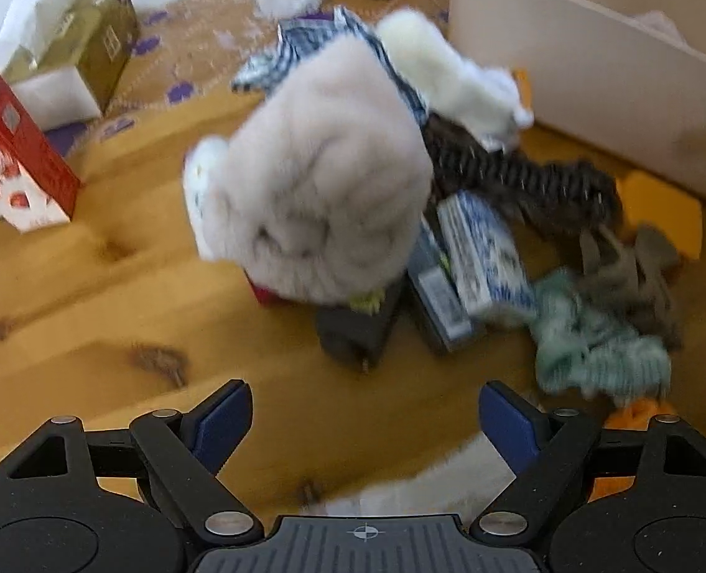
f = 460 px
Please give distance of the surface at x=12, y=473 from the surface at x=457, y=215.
21.6 cm
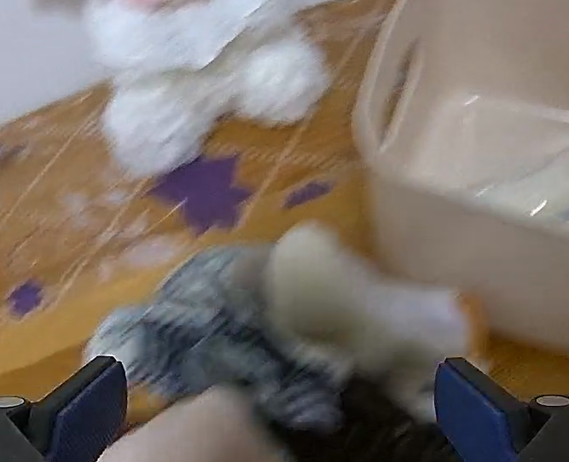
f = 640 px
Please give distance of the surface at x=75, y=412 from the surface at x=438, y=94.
36.2 cm
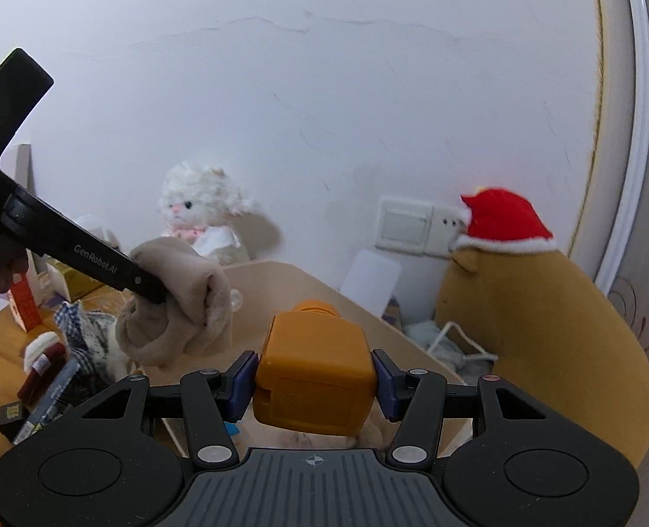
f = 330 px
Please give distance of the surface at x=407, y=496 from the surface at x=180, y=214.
46.8 cm
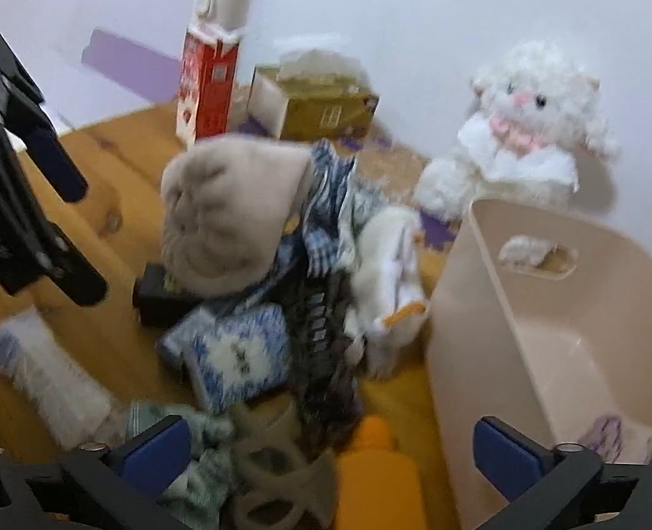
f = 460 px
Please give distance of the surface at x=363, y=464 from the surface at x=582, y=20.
50.3 cm
